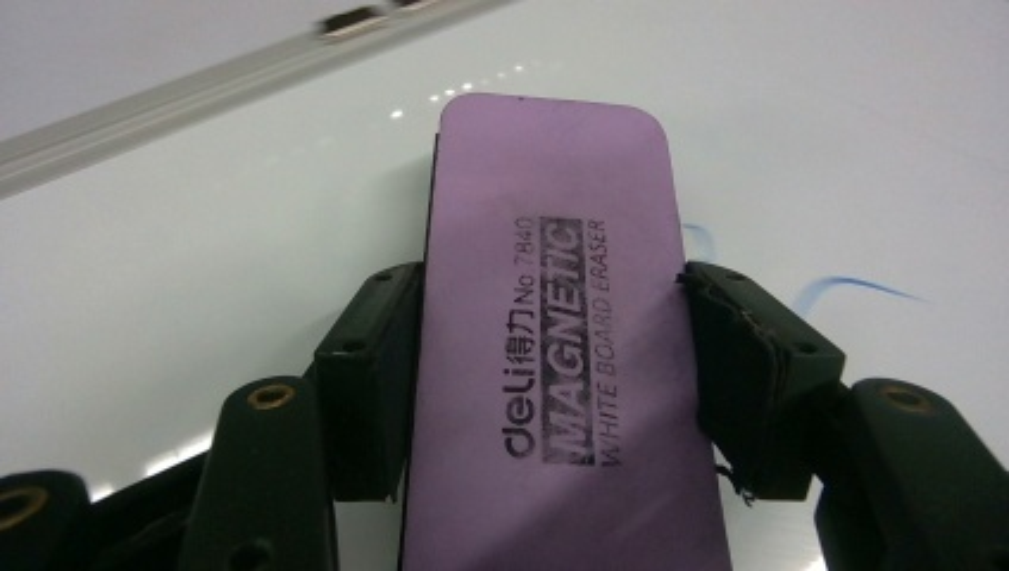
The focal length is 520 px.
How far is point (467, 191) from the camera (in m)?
0.094
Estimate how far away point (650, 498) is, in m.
0.076
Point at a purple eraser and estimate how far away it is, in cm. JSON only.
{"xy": [562, 462], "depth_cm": 7.7}
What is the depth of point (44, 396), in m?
0.112
